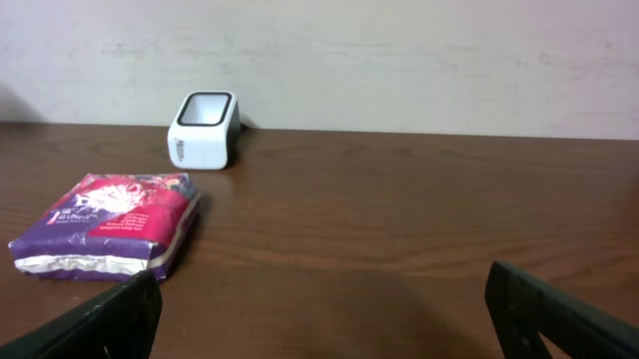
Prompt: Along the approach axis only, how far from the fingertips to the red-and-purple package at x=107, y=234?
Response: 16.4 cm.

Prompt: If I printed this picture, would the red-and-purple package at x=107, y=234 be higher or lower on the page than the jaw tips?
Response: Higher.

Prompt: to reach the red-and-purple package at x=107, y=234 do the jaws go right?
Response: No.

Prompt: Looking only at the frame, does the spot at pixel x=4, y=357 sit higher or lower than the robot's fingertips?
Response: Lower.

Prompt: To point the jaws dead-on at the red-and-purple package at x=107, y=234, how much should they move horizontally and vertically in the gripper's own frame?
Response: 18.6 cm left, then 9.2 cm down.

